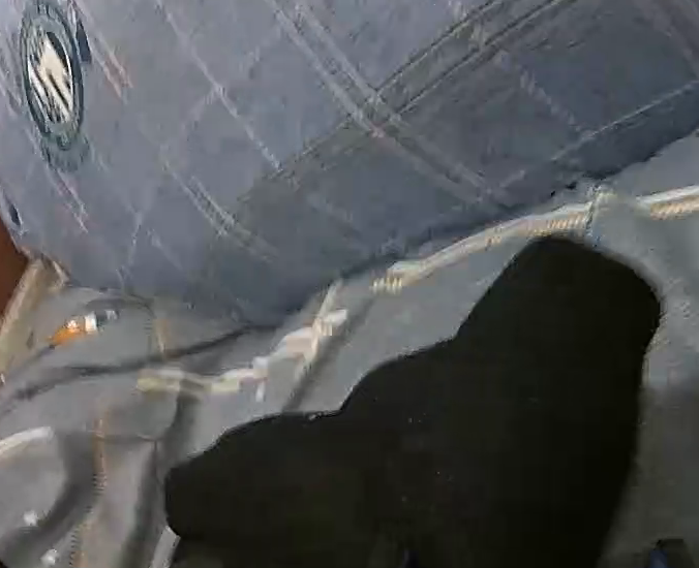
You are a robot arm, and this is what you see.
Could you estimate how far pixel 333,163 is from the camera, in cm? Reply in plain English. I'd say 37.2 centimetres.
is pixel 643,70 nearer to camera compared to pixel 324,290 Yes.
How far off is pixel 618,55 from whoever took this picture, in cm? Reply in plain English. It's about 25.8 centimetres away.
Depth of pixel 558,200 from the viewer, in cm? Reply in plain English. Close to 30.9 centimetres.
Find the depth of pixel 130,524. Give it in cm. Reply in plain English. 43.7 centimetres.
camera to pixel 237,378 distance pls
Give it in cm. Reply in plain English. Somewhere near 48.5 centimetres.
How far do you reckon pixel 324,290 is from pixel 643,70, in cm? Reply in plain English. Best guess: 26.6 centimetres.
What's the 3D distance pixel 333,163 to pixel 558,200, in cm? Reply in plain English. About 13.4 centimetres apart.
